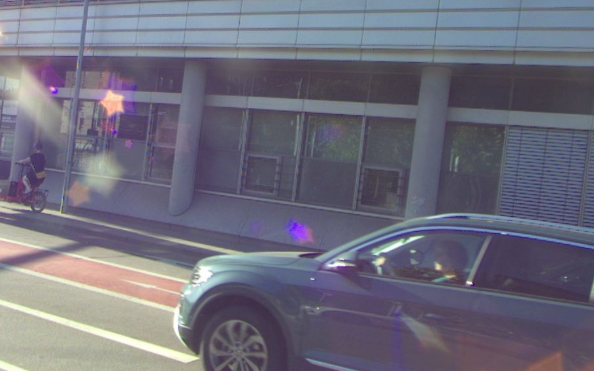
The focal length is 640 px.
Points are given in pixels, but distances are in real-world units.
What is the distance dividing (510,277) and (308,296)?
4.40ft

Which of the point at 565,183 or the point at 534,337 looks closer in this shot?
the point at 534,337

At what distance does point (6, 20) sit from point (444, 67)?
12.8 m

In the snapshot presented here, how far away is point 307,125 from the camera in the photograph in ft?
53.9

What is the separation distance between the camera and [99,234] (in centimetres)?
1419

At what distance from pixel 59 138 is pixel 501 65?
13184mm

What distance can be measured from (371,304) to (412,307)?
0.26 meters

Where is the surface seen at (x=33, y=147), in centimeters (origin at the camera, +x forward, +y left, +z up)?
(1900, 819, 114)

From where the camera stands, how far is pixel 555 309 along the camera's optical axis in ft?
13.6

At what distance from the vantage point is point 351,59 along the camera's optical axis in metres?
14.7

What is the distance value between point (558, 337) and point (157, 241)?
1099 cm

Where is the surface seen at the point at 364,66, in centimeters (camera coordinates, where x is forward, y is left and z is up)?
(1542, -149, 264)

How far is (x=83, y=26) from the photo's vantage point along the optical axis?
16900 mm

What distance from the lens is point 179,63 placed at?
56.0 ft

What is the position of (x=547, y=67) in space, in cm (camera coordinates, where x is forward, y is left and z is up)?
(1398, -487, 226)

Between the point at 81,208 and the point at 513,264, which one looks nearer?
the point at 513,264

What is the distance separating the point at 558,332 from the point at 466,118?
11.2 metres

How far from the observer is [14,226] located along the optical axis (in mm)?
13808

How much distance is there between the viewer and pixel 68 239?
42.3ft

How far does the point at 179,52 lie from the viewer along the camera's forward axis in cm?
1623

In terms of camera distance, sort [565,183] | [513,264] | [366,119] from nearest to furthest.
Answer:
[513,264]
[565,183]
[366,119]

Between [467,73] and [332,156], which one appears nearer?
[467,73]

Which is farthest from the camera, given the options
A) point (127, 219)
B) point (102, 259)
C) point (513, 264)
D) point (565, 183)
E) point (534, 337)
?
point (127, 219)
